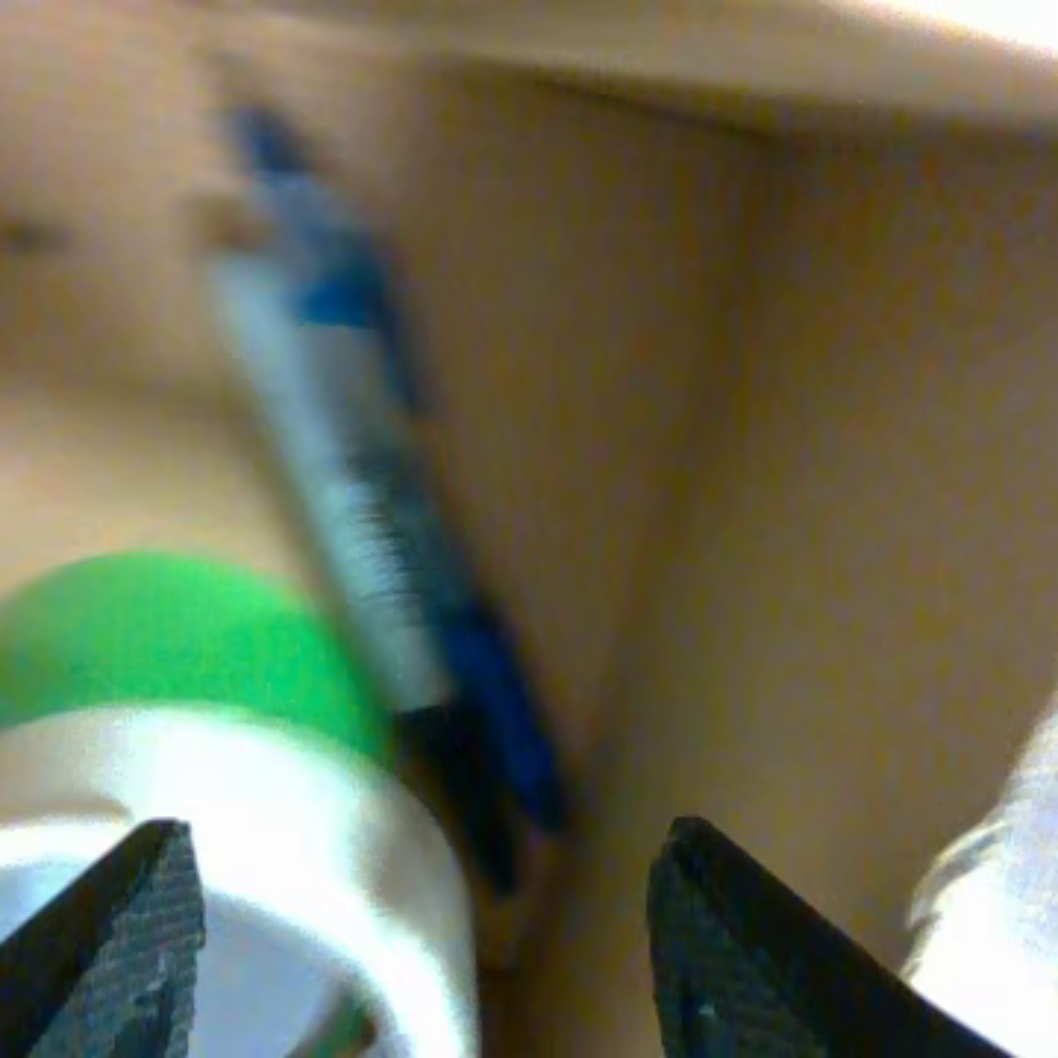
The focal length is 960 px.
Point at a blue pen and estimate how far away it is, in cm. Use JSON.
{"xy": [345, 298], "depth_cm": 15.7}
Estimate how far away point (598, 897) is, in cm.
17.8
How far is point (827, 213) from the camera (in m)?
0.131
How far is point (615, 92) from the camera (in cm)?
14.3
